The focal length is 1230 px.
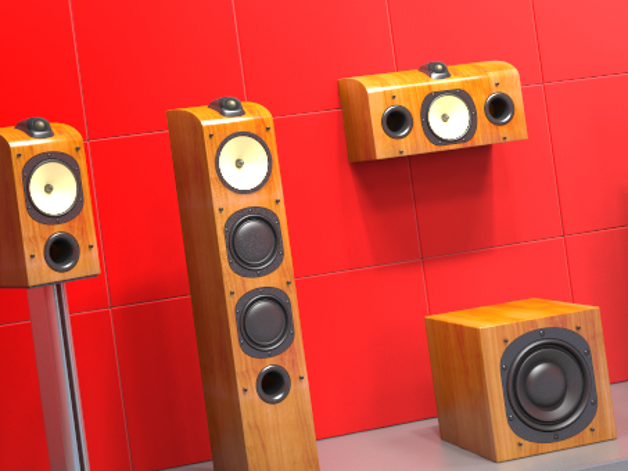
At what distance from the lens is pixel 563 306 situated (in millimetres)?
3514

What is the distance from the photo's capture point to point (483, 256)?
13.1 feet

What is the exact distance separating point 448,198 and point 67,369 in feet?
4.70

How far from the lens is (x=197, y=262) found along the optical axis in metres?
3.26

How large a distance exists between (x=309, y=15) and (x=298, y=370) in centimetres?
117

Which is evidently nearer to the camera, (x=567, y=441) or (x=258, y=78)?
(x=567, y=441)

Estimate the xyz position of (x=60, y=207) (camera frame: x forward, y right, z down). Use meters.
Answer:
(3.03, -0.63, -0.07)

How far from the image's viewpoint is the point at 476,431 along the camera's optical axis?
343 cm

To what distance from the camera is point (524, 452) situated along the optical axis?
11.1 ft

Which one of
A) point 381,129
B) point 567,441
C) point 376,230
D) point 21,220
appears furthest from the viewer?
point 376,230

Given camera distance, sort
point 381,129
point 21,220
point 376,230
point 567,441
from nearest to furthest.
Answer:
1. point 21,220
2. point 567,441
3. point 381,129
4. point 376,230

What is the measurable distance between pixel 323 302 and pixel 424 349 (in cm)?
37

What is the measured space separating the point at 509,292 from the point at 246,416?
47.7 inches

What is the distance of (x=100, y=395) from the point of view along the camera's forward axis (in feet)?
11.8

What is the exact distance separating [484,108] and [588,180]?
1.89 feet

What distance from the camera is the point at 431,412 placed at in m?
3.95

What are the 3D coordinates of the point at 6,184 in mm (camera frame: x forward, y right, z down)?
(2982, -760, -124)

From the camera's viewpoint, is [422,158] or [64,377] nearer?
[64,377]

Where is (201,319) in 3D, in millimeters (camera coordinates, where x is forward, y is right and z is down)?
(3293, -301, 224)

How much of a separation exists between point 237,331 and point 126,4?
3.60ft

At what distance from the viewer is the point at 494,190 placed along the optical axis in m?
4.01

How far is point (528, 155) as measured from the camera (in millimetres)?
4051

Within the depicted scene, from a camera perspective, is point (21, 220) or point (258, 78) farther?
point (258, 78)
